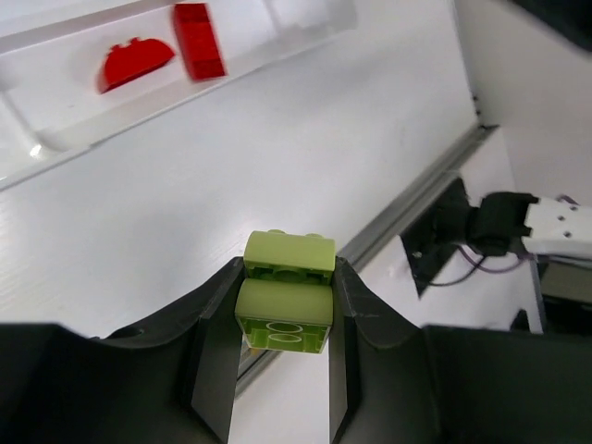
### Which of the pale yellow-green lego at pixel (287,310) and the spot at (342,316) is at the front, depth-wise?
The spot at (342,316) is closest.

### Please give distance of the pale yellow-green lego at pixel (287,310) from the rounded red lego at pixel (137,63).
Just about 0.254 m.

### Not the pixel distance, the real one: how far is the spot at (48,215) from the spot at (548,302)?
3.988 m

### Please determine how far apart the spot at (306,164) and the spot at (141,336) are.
roughly 0.380 m

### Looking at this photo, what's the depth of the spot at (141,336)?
Close to 0.068 m.

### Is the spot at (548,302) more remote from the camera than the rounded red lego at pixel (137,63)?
Yes.

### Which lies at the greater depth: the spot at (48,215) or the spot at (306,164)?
I think the spot at (306,164).

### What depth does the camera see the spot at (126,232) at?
It's roughly 0.315 m from the lens.

